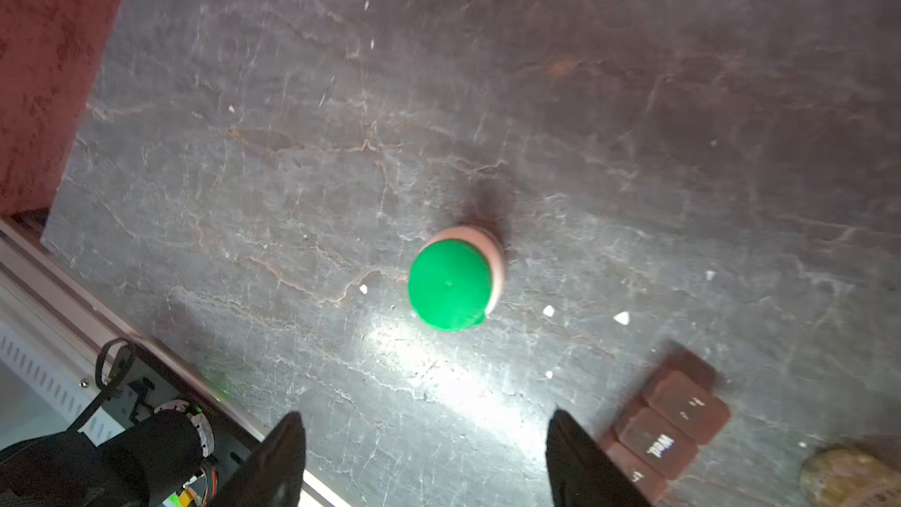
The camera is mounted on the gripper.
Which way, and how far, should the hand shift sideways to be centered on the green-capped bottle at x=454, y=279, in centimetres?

right: 1.8

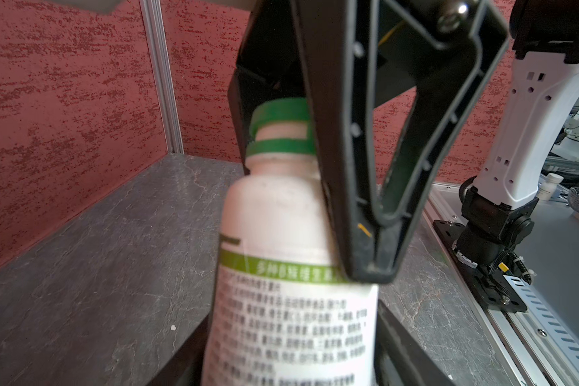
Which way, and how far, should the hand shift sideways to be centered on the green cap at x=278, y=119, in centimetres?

left: 0.5

